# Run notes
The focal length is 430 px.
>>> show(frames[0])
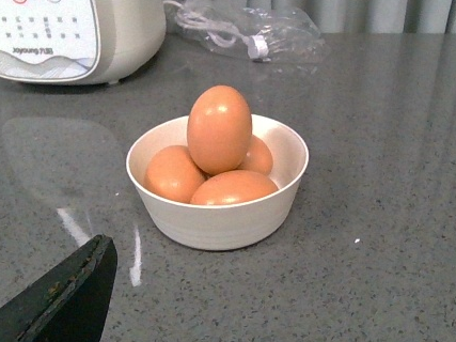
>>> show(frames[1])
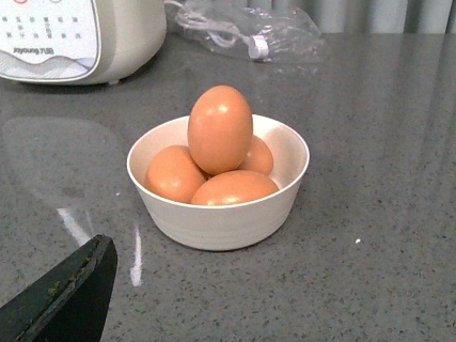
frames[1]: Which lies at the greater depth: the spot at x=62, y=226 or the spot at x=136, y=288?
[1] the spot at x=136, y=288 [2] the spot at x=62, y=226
[2] the spot at x=62, y=226
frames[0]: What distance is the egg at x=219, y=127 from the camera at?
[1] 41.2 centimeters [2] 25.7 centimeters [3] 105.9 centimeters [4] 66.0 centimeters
[2] 25.7 centimeters
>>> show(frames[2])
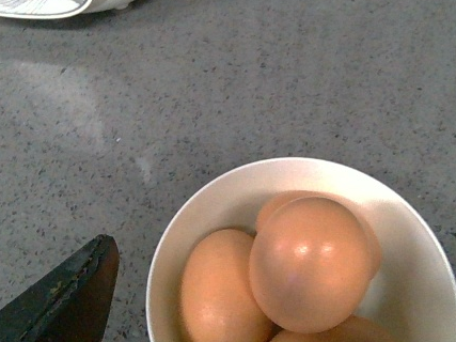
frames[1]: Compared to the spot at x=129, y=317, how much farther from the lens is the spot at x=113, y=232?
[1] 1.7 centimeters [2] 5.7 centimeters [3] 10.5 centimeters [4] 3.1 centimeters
[2] 5.7 centimeters
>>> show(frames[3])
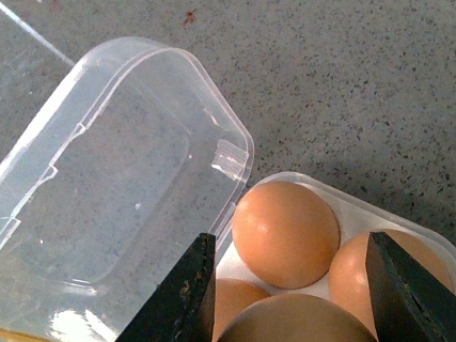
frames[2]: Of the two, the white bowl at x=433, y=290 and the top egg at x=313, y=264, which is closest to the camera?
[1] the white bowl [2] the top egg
[2] the top egg
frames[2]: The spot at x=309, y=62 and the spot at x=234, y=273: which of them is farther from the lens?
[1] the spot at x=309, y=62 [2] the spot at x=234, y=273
[1] the spot at x=309, y=62
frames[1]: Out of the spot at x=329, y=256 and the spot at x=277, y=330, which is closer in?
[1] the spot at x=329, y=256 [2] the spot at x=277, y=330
[2] the spot at x=277, y=330
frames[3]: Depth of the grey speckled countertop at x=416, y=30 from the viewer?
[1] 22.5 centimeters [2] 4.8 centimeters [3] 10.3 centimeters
[1] 22.5 centimeters
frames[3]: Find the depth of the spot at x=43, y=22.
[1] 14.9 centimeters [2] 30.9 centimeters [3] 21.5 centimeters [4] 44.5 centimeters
[4] 44.5 centimeters
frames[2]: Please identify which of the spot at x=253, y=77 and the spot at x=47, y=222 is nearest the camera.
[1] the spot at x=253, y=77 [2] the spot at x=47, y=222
[2] the spot at x=47, y=222
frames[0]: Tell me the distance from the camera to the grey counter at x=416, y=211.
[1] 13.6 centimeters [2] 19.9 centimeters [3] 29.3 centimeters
[3] 29.3 centimeters
